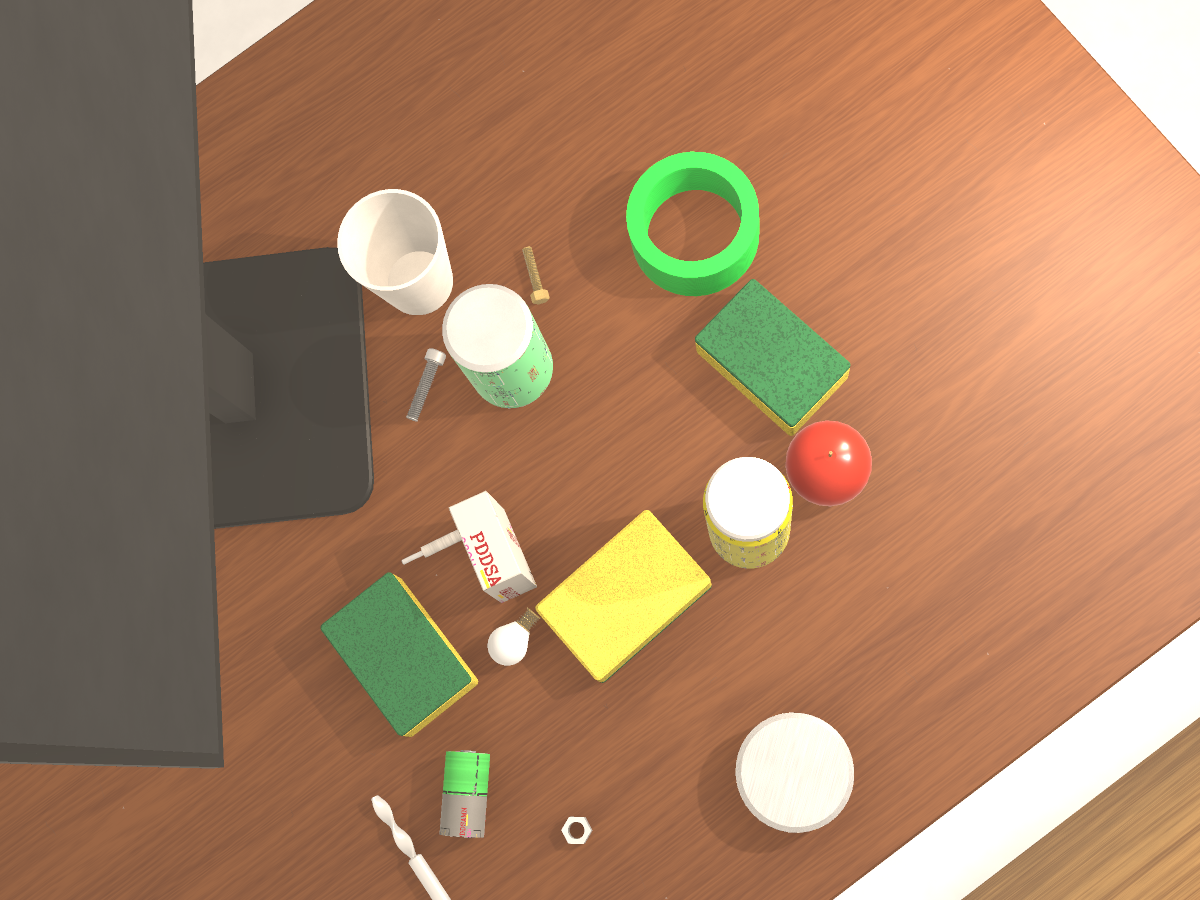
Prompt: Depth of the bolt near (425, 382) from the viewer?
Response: 1.26 m

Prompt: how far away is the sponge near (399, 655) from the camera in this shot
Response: 1.19 m

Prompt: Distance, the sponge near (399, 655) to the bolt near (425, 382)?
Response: 0.22 m

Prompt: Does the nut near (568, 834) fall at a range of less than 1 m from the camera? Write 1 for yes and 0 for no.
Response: 0

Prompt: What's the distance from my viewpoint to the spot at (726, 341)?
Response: 1.21 m

